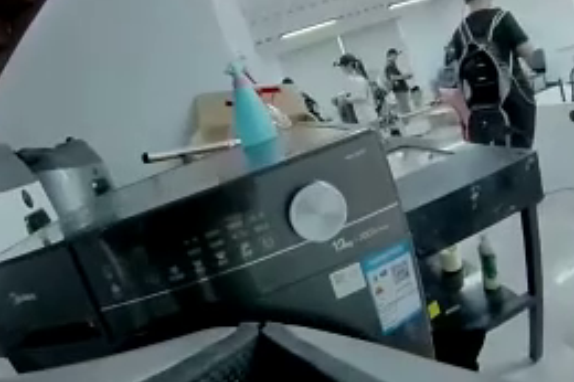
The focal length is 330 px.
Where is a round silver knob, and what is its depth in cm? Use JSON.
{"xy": [321, 208], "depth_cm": 34.3}
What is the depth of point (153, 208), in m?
0.345
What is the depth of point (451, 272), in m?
1.227
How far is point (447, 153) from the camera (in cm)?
112.9
